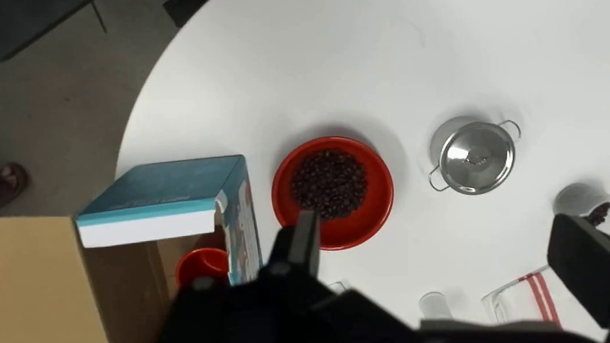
Camera-to-lid located at (477,156) range? Measure in cm. No need to be exact. Write numbers in words. -> fifty-five centimetres
What does the lid located at (477,156) measure across? Measure in cm. No need to be exact. Write numbers in words. -> ten centimetres
